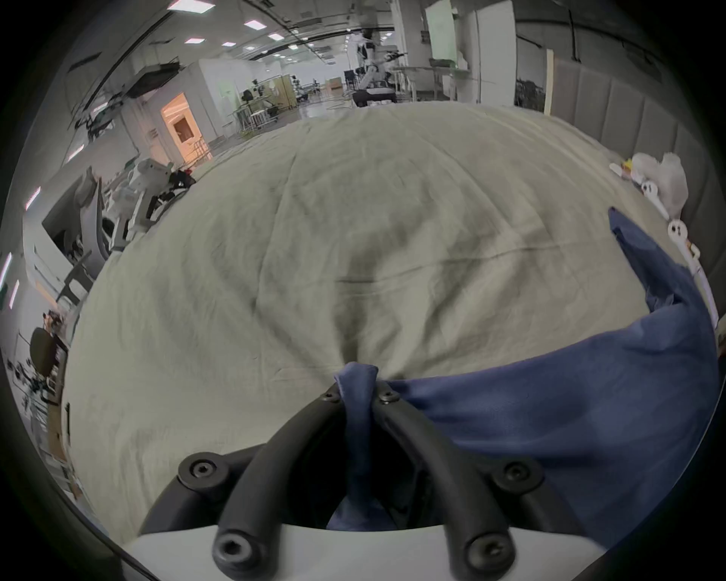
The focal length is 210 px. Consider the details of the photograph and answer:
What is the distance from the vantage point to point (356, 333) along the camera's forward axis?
117 millimetres

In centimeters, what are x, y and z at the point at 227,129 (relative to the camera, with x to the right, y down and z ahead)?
(-371.5, -443.3, 396.0)

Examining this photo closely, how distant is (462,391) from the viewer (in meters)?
0.090

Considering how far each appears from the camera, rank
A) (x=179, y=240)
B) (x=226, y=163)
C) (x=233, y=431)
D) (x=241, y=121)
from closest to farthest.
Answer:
1. (x=233, y=431)
2. (x=179, y=240)
3. (x=226, y=163)
4. (x=241, y=121)

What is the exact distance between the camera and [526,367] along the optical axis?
0.087 metres

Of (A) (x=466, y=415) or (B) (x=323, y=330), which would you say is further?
(B) (x=323, y=330)

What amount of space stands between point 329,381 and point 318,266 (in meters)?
0.081

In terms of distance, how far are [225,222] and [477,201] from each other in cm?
28.4

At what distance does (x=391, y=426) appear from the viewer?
0.231 ft

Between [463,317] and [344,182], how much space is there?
0.188 meters

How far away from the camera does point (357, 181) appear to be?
0.215 meters

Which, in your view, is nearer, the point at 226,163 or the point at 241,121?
the point at 226,163

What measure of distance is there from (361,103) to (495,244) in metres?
3.899

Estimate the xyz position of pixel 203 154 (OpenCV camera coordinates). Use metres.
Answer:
(-4.304, -3.675, 3.913)

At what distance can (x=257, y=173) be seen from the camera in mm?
307

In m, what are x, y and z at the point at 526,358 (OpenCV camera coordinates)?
(0.089, 0.037, 0.091)

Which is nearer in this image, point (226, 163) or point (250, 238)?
point (250, 238)

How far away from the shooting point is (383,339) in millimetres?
113

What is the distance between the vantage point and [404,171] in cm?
21.5

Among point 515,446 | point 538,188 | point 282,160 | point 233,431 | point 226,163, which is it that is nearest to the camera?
point 515,446

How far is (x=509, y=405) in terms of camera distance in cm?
8.0

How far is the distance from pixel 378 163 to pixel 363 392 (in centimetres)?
25.5

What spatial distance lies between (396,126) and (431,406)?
46.1 centimetres
